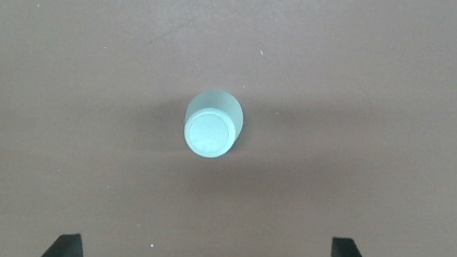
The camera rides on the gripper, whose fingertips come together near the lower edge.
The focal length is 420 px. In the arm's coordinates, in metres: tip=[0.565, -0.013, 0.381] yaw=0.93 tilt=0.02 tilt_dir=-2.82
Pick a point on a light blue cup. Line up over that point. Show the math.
Light blue cup: at (213, 113)
Spot straight below the gripper: (230, 118)
Error right in the picture: about -0.019 m
Error up in the picture: about 0.007 m
Picture right, in the arm's axes = (cos(yaw), sin(yaw)) = (cos(0.93), sin(0.93)) = (0.598, 0.802)
Picture up, in the arm's axes = (-sin(yaw), cos(yaw)) = (-0.802, 0.598)
Move = error right * picture right + error up * picture up = -0.019 * (0.598, 0.802) + 0.007 * (-0.802, 0.598) = (-0.017, -0.011) m
New position = tip + move = (0.565, -0.013) + (-0.017, -0.011) = (0.548, -0.024) m
Distance to move = sqrt((-0.017)^2 + (-0.011)^2) = 0.02025 m
Already lined up (within 0.02 m)? 0.02025 >= 0.02, so no
